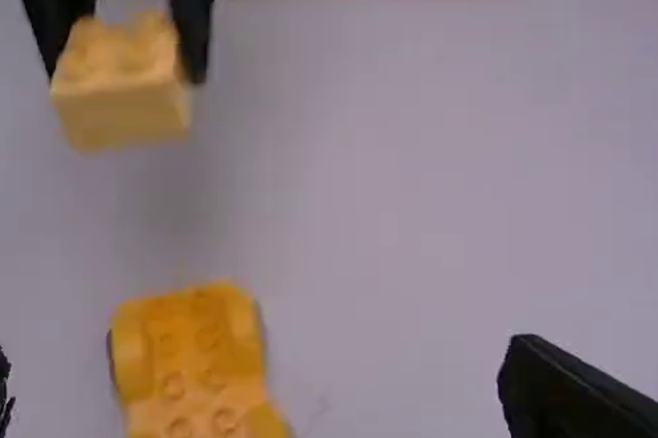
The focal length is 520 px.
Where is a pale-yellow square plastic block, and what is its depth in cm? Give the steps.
Position in the image: (121, 91)
Endpoints: (51, 91), (180, 70)
Apparent span = √((180 - 51)² + (91 - 70)²) = 131 px
Physical span ≈ 3.2 cm
Distance = focal length · physical span / apparent span = 520 · 3.2 / 131 = 12.7 cm
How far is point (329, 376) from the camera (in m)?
0.216
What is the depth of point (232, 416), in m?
0.181
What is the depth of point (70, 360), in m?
0.215
